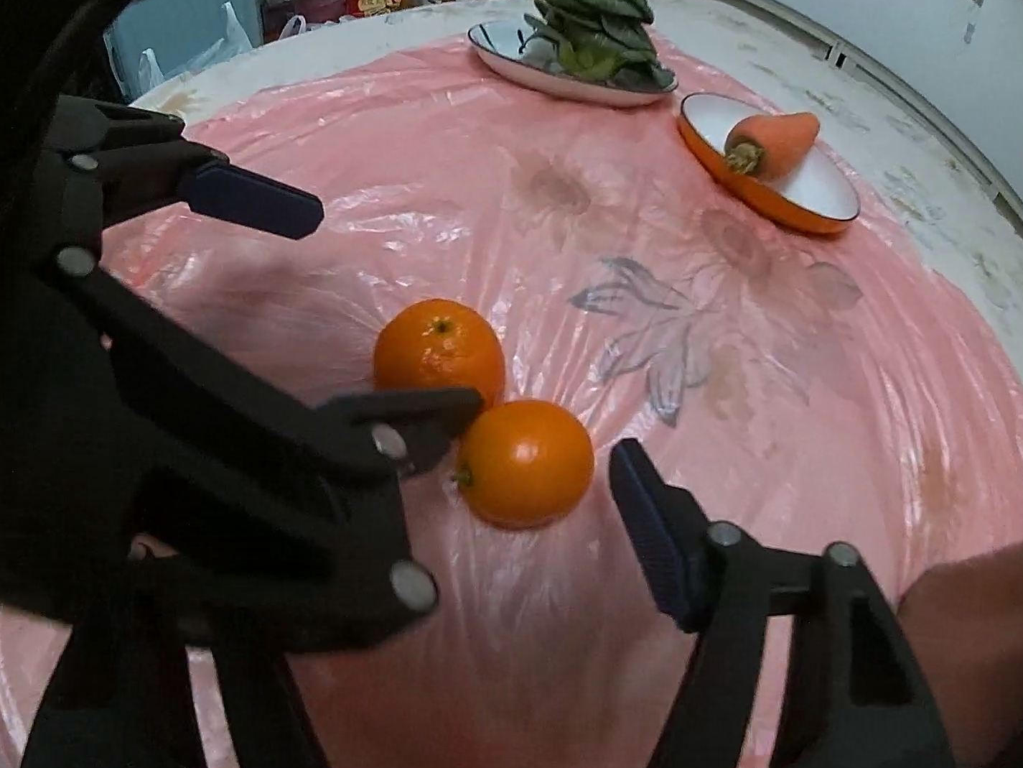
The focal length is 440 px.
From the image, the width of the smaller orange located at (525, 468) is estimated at 41 millimetres.
